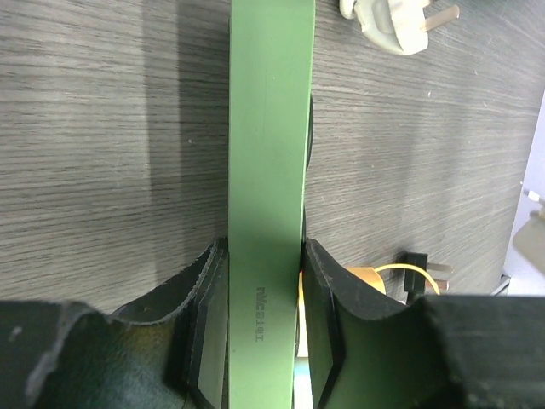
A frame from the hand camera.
Q1. How far into the scene is the spot at pixel 333,387, counting from the camera?
A: 4.1 centimetres
B: 13.4 centimetres
C: 7.5 centimetres
D: 2.3 centimetres
A1. C

Q2. Estimate depth: the spot at pixel 353,285.
A: 16.3 centimetres
B: 9.2 centimetres
A2. B

Q3. ok so the spot at pixel 119,77 and the spot at pixel 272,393, which one is further away from the camera in this shot
A: the spot at pixel 119,77
B: the spot at pixel 272,393
A3. B

Q4. Estimate, in the real 3D scene, the distance from the spot at pixel 244,190 to the spot at pixel 444,161.
A: 46.0 centimetres
B: 78.5 centimetres
C: 27.0 centimetres
A4. C

Q5. Could you check which is nearer to the camera, the spot at pixel 94,53 or the spot at pixel 444,161?
A: the spot at pixel 444,161
B: the spot at pixel 94,53
A5. B

Q6. Checking: how far is the spot at pixel 244,190 from my camera right now?
A: 12.5 centimetres
B: 26.1 centimetres
A6. A

